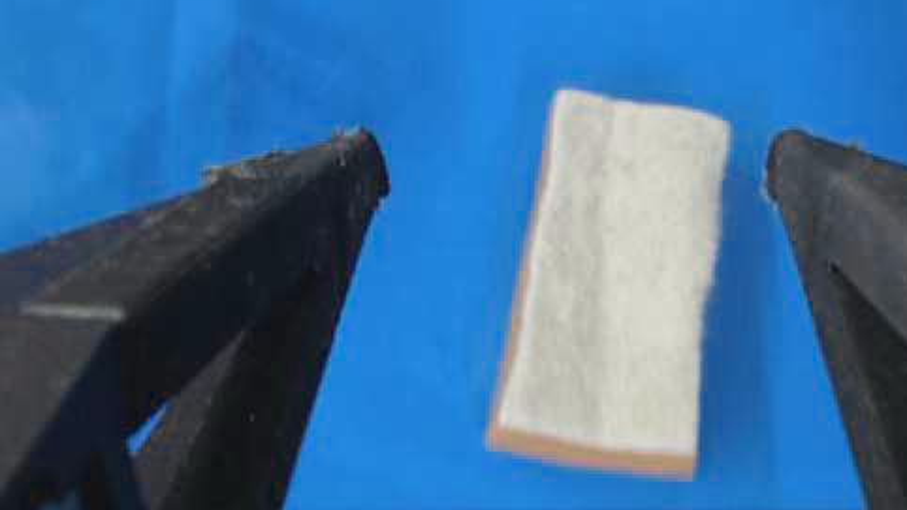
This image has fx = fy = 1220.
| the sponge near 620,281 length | 11.0 cm |
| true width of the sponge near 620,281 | 5.5 cm |
